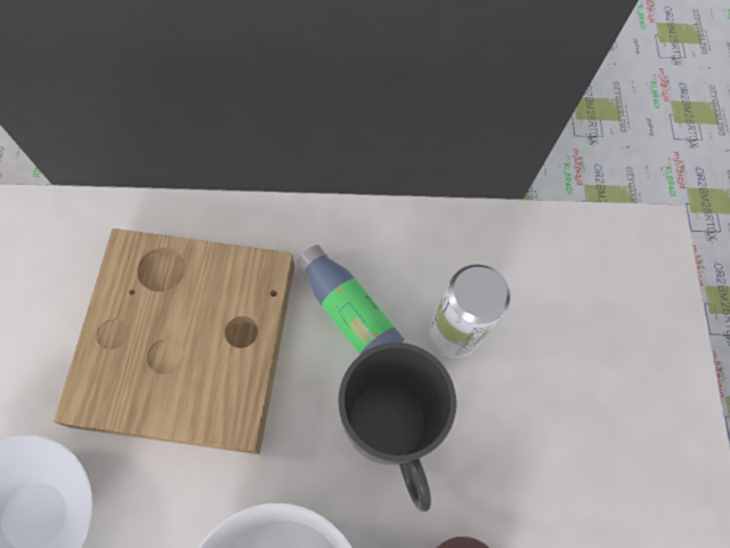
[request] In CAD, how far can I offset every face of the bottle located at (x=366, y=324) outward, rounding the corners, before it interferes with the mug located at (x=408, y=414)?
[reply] 1.1 centimeters.
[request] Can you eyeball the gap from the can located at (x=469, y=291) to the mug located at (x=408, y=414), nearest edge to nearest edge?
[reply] 4.0 centimeters.
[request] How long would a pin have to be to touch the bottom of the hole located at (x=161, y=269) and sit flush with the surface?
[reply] 1.3 centimeters.
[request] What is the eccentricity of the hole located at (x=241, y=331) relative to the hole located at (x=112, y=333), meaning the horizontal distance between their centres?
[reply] 12.1 centimeters.
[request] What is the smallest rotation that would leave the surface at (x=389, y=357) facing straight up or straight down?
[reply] 88°.
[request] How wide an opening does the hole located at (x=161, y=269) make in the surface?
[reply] 4.7 centimeters.
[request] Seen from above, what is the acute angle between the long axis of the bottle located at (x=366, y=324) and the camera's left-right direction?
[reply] 52°.
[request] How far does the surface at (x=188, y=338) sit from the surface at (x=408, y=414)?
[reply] 22.5 centimeters.
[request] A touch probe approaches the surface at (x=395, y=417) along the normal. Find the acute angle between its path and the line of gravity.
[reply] 0°.
